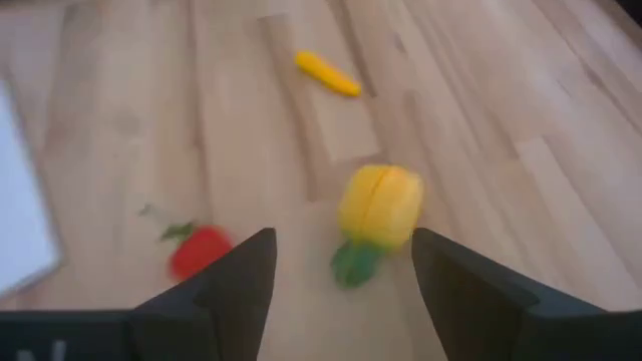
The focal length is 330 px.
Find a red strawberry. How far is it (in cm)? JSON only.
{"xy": [204, 240], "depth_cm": 20.0}
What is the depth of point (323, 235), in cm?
22.7
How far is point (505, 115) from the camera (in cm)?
25.7
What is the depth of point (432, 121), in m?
0.260
